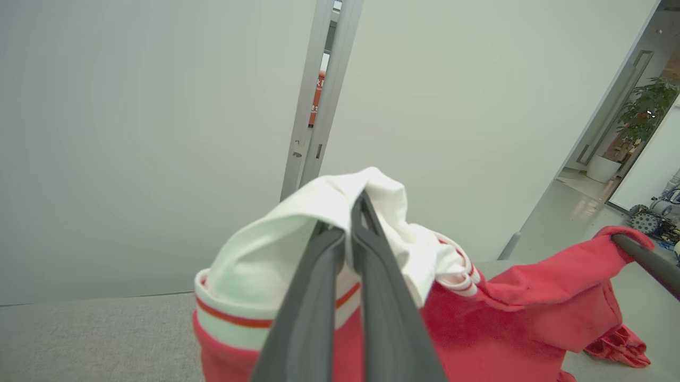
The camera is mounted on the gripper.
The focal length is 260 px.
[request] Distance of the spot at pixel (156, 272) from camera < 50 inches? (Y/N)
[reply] Y.
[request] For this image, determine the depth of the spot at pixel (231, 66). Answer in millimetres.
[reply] 456 millimetres.
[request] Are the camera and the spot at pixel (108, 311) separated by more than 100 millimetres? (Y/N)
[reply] Y.
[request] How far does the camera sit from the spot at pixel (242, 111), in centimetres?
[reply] 49.8 centimetres.
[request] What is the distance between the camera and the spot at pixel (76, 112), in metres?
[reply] 0.405 metres.
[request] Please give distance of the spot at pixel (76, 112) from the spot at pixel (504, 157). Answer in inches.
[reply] 41.9 inches.
